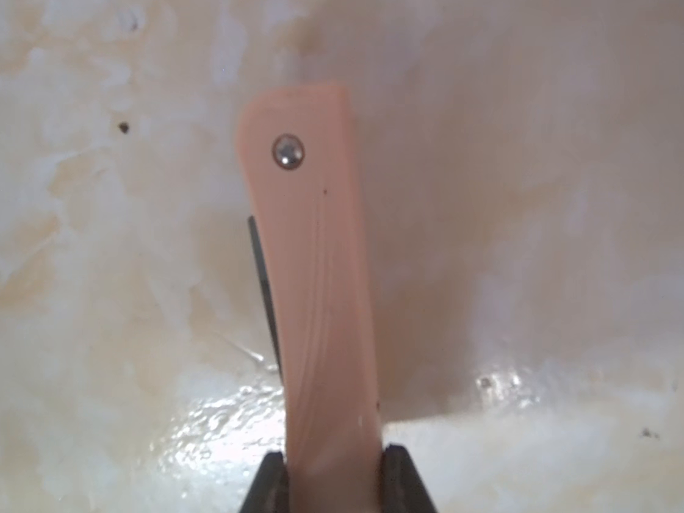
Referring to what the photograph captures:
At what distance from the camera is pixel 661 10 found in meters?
0.08

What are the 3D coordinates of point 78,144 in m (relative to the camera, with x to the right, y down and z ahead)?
(-0.066, -0.026, 0.100)

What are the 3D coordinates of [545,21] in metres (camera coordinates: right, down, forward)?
(0.041, -0.045, 0.085)

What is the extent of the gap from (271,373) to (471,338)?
0.05m

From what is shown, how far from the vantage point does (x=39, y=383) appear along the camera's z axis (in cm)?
11.8

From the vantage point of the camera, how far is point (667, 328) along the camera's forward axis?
9.7 cm

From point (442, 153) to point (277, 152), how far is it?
0.04 metres

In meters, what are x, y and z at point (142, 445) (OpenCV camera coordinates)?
(-0.059, 0.052, 0.120)

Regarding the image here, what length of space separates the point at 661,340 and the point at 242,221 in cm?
10.2

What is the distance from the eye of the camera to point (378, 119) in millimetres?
92

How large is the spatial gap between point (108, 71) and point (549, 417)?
132mm

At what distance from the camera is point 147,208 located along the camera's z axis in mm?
102

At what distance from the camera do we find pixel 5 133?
3.96 inches

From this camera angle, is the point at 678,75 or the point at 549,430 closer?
the point at 678,75

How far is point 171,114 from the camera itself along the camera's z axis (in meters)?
0.10

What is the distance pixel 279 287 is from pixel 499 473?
7.5 centimetres

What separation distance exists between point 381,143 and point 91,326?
0.09m

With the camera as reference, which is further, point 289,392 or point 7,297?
point 7,297

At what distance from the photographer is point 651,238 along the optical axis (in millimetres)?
91

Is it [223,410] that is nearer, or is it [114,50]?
[114,50]

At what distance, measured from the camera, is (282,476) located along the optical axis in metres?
0.09
